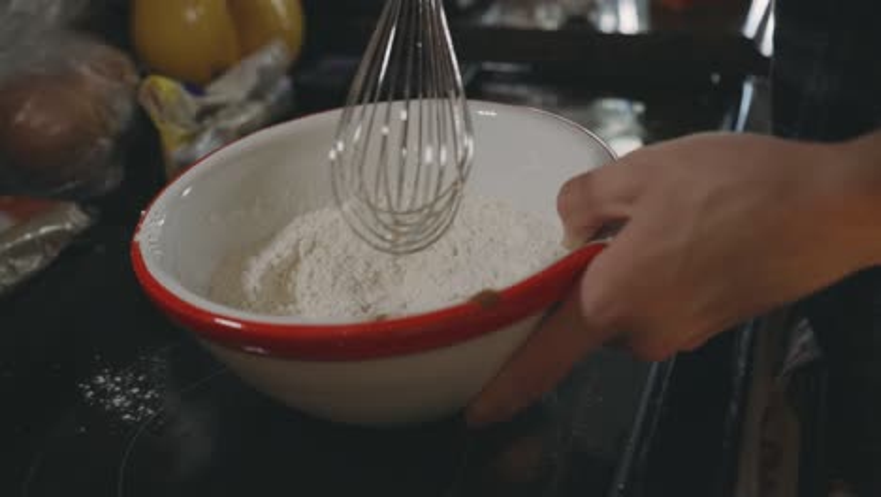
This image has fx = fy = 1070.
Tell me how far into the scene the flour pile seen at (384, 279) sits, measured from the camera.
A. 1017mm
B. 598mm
B

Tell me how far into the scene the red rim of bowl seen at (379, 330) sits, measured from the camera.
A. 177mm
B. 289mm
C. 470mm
C

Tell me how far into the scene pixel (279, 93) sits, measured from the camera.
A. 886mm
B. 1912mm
A

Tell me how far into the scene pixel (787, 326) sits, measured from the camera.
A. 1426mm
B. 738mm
B

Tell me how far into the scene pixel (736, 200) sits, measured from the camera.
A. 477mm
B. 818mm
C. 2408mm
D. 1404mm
A

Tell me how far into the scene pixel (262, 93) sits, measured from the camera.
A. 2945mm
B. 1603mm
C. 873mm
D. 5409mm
C

